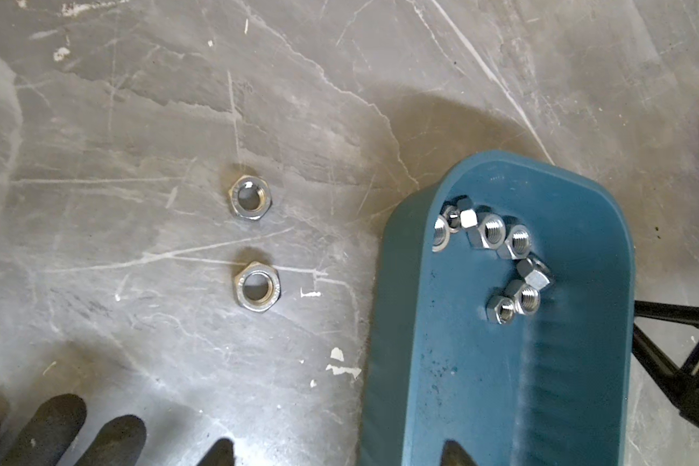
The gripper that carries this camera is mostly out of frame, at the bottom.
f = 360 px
Prompt: Guess how far the small nut at column 534, row 271 is from the lens. Tell me briefly.
Response: It's 257 millimetres away.

Prompt: So is the shallow teal plastic storage box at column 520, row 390 left of the fingers, or right of them? Tell me briefly.
Response: Right!

Prompt: Tell me the sideways offset of the small nut at column 534, row 271 relative to the end effector. Tell me briefly.
Response: I'd say 146 millimetres to the right.

Prompt: How much approach distance remains between the fingertips and the shallow teal plastic storage box? Tell me briefly.
Response: 139 millimetres or so.

